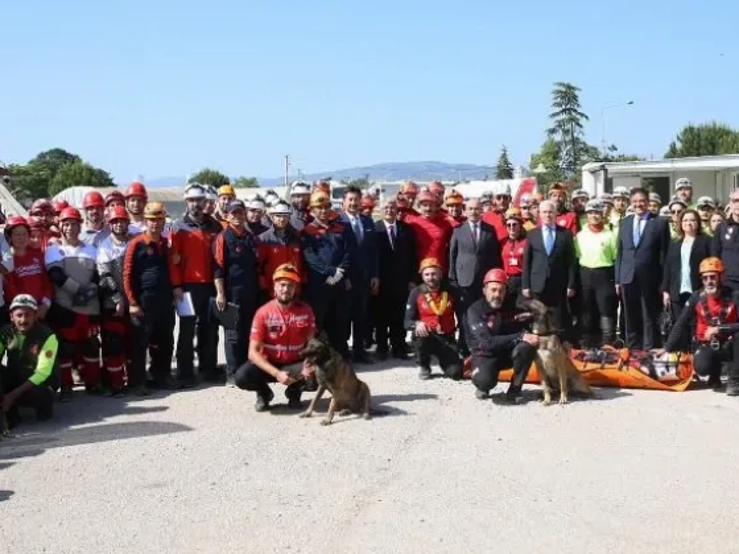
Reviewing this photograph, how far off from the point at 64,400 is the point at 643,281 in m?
5.78

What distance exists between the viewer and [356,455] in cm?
618

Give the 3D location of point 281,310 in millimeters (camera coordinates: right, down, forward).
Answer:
(-750, 288, 7602)

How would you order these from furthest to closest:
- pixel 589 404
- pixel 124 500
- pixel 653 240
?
pixel 653 240 > pixel 589 404 > pixel 124 500

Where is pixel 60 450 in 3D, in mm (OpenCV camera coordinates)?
(-2268, 1273, 6567)

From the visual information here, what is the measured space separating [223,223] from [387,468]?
3995mm

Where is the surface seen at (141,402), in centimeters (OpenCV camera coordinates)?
(-207, 115, 812)

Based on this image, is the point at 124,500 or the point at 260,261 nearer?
the point at 124,500

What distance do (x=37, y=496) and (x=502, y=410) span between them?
12.1ft

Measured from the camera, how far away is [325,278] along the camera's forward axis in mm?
9058

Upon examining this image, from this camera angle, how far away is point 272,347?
7.59 meters

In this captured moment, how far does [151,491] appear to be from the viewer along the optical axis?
555 cm

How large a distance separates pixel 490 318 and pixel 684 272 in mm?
2202

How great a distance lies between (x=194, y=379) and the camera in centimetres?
887

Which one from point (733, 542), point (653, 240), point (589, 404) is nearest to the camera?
point (733, 542)

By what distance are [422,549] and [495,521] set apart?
55 centimetres

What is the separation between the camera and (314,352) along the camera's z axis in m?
7.02

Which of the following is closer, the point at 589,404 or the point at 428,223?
the point at 589,404

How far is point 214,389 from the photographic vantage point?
8.56 m

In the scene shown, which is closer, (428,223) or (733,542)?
(733,542)

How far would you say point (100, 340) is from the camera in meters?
8.48

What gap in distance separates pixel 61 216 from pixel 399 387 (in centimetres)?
359

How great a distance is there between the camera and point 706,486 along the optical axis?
5.29 meters
